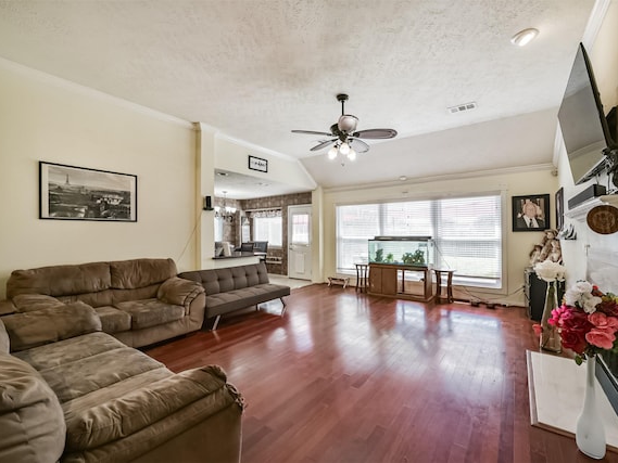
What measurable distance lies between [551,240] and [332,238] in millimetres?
4192

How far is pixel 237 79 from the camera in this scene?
9.98 feet

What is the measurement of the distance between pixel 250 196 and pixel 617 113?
764 centimetres

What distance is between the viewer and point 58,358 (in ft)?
6.46

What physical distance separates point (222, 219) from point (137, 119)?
5.15m

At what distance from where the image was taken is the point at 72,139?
11.1ft

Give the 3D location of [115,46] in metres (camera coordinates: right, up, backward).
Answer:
(-1.68, 1.62, -2.58)

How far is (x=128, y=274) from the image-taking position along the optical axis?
360cm

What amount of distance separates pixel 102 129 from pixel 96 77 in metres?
0.64

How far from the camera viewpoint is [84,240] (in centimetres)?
347

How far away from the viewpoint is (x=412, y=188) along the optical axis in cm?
580

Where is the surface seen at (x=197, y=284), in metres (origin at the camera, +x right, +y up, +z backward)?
(-1.39, -0.67, -3.65)

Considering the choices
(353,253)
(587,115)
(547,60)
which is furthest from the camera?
(353,253)

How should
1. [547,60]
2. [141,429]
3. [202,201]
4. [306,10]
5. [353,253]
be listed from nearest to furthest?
[141,429] < [306,10] < [547,60] < [202,201] < [353,253]

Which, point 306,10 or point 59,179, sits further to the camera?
point 59,179

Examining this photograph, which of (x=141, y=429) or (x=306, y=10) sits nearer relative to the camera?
(x=141, y=429)

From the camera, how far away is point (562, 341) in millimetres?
1496

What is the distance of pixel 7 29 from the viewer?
8.03 feet

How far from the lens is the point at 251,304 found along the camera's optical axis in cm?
410

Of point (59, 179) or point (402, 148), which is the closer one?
point (59, 179)

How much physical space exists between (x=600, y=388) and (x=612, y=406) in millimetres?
299

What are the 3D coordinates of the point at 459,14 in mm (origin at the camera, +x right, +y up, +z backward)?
(1114, 1597, -2038)

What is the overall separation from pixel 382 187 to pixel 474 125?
2.34 m
